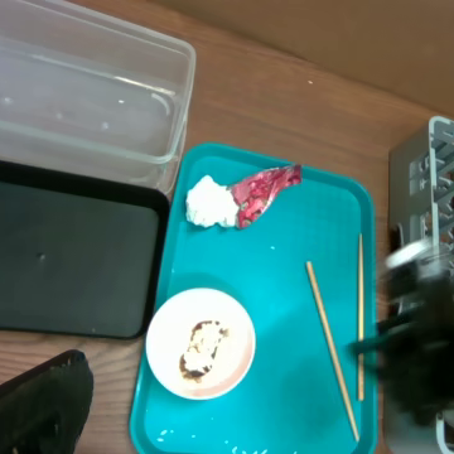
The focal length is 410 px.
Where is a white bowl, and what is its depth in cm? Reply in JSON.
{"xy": [199, 304], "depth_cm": 48.7}
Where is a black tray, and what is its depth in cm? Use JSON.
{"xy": [23, 245], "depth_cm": 46.7}
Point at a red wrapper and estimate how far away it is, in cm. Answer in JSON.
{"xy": [255, 191], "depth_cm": 56.0}
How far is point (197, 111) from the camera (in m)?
0.619
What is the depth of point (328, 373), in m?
0.542
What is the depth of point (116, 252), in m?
0.500
